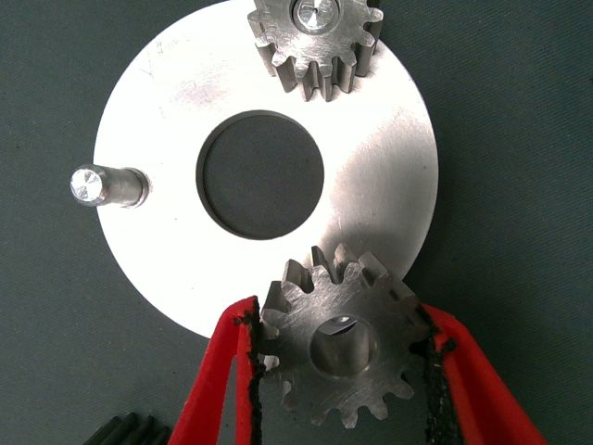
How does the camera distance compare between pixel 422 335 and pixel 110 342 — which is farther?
pixel 110 342

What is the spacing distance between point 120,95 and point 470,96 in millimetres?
136

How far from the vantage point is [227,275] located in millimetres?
141

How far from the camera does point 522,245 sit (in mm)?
140

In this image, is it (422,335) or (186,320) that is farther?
(186,320)

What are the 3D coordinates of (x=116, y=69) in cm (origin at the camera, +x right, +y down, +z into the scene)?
(-7.7, -6.5, 14.6)

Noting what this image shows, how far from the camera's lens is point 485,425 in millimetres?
66

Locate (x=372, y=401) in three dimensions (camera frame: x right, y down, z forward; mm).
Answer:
(16, 41, 84)

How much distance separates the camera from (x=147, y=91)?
139 millimetres

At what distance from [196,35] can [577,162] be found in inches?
6.08

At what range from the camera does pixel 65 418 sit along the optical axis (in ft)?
0.508

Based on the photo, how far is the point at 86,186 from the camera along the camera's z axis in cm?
11.7

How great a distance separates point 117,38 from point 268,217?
0.315 ft

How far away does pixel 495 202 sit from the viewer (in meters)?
0.140

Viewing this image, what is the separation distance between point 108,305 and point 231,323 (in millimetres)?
97

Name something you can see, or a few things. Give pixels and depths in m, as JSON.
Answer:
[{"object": "round silver plate", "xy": [371, 167], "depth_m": 0.136}]

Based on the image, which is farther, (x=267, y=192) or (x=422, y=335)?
(x=267, y=192)

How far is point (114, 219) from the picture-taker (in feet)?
0.468
